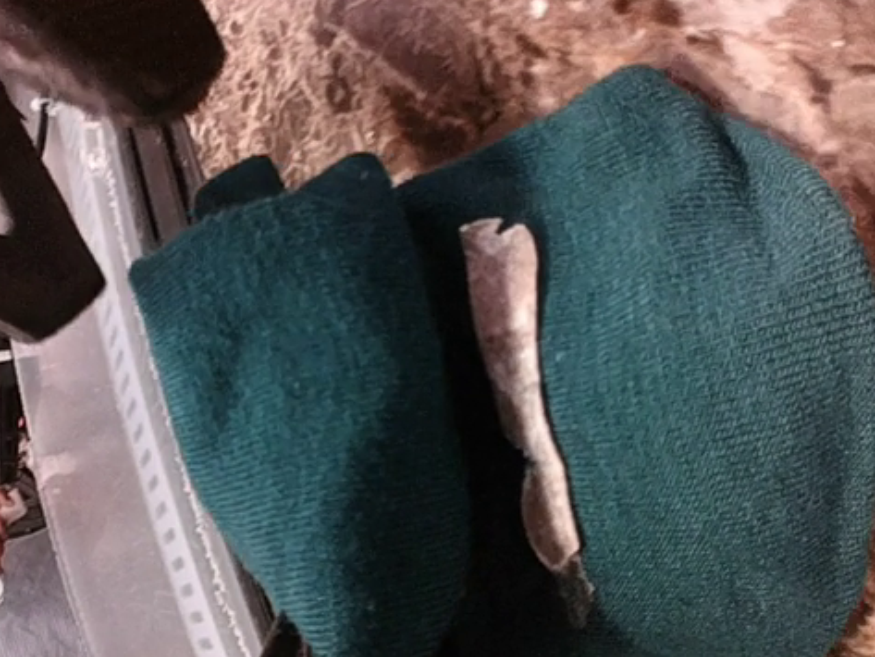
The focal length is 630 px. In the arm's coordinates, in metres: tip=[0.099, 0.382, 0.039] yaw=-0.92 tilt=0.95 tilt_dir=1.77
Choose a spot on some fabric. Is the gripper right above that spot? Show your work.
Fabric: pixel (714, 352)
Going straight down, the gripper lands at: (514, 552)
Gap right in the image ≈ 0.033 m
Gap up in the image ≈ 0.039 m
Image right, in the arm's axes = (cos(yaw), sin(yaw)) = (cos(-0.92), sin(-0.92)) = (0.606, -0.796)
Image up, in the arm's axes = (-sin(yaw), cos(yaw)) = (0.796, 0.606)
Move = gap right × image right + gap up × image up = 0.033 × (0.606, -0.796) + 0.039 × (0.796, 0.606) = (0.051, -0.003) m
Goal = tip + move = (0.099, 0.382) + (0.051, -0.003) = (0.150, 0.379) m
Distance to move = √(0.051² + (-0.003)²) = 0.051 m
Lined up (within 0.02 m)? 0.051 ≥ 0.02, so no
